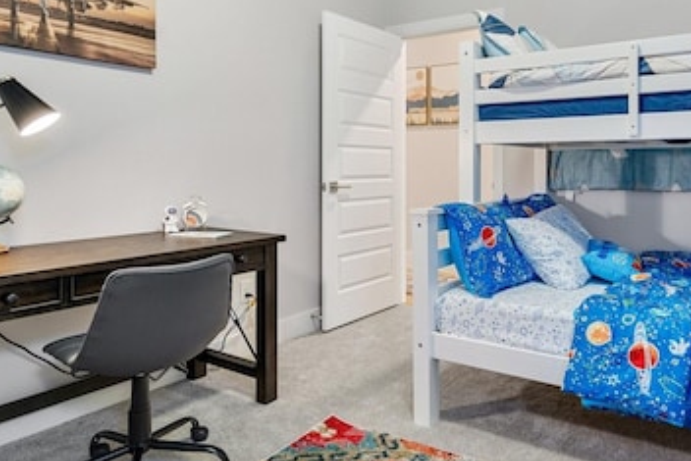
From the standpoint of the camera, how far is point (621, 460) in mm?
1921

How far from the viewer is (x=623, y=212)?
120 inches

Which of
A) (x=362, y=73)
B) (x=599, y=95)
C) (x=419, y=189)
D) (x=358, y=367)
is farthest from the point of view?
(x=419, y=189)

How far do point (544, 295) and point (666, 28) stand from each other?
1.89 m

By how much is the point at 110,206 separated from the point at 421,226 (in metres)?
1.37

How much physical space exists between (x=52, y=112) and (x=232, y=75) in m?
1.13

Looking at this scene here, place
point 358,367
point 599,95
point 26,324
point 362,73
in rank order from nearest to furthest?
point 599,95
point 26,324
point 358,367
point 362,73

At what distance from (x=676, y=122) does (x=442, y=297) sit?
1.10 meters

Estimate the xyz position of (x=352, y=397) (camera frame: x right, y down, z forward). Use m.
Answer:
(0.06, 0.72, 2.61)

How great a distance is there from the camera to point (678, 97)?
181 cm

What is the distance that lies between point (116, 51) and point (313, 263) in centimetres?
164

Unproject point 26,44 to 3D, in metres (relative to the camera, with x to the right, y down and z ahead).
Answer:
(-1.19, -0.73, 2.33)

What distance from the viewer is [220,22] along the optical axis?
118 inches

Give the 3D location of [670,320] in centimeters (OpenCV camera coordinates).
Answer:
(100, 28, 162)

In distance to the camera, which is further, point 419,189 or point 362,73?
point 419,189

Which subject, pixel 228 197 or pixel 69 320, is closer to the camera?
pixel 69 320

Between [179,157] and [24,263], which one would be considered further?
[179,157]

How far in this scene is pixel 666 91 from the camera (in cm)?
182

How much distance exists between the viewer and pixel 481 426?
2249 mm

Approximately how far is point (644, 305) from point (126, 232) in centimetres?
217

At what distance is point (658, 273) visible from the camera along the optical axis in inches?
90.6

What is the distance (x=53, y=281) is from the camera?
198 cm

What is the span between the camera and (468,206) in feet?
7.40
